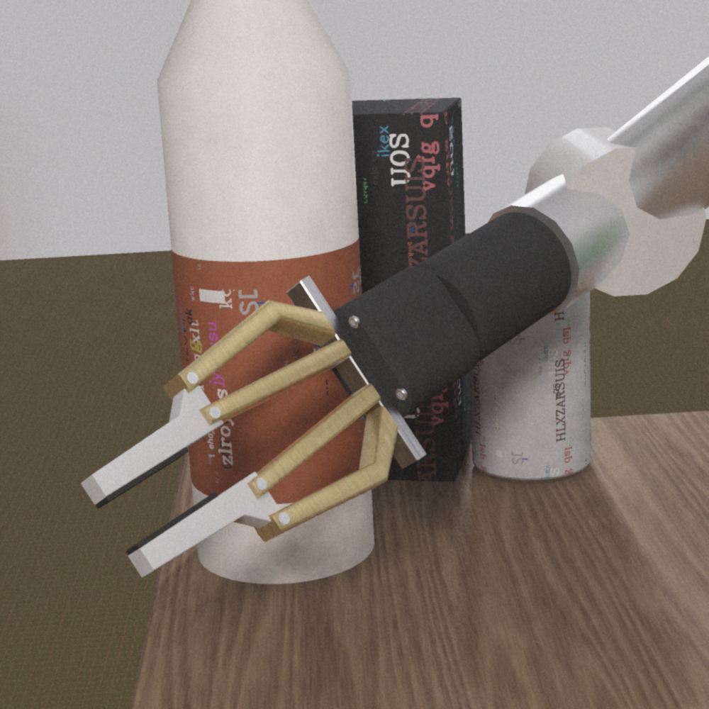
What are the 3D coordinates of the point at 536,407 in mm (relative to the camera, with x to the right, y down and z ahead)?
(97, 28, 778)

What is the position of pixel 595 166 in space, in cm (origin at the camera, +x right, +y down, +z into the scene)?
(11.0, -8.5, 66.6)

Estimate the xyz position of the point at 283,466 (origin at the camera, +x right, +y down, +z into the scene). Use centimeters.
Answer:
(-2.6, 4.1, 54.1)

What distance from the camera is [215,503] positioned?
1.715 ft

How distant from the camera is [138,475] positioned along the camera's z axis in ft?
1.673

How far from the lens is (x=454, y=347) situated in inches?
23.49

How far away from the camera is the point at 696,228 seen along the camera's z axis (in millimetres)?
678

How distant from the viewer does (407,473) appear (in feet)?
2.652

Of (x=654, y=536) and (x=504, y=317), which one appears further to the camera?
(x=654, y=536)

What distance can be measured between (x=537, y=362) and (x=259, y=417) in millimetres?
177

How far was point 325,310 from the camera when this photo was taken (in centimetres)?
58.2

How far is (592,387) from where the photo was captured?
11.167 ft

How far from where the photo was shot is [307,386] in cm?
66.5

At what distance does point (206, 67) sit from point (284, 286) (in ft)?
0.330

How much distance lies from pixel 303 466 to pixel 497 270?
0.437ft

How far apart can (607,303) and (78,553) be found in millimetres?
2031

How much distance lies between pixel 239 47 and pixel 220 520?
0.717 ft

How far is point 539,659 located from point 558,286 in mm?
161

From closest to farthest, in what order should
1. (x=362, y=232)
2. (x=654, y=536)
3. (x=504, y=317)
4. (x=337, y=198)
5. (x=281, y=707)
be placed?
1. (x=281, y=707)
2. (x=504, y=317)
3. (x=337, y=198)
4. (x=654, y=536)
5. (x=362, y=232)

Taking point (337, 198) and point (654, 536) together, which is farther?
point (654, 536)

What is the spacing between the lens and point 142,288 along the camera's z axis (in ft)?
15.226

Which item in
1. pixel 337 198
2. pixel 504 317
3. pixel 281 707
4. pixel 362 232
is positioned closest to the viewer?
pixel 281 707

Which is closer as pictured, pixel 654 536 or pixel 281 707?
pixel 281 707
